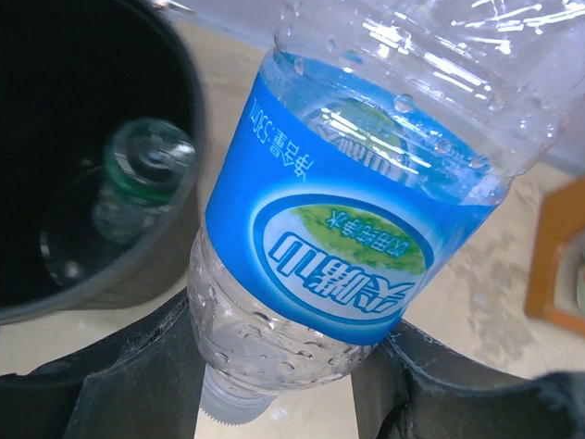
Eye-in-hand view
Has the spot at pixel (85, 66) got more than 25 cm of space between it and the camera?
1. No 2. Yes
2.
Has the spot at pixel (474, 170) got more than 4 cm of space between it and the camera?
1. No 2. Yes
2.
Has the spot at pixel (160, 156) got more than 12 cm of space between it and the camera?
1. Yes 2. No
1.
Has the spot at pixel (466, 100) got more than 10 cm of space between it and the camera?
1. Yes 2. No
2.
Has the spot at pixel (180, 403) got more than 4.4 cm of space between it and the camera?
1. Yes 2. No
1.
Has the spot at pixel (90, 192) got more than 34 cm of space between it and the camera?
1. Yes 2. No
1.
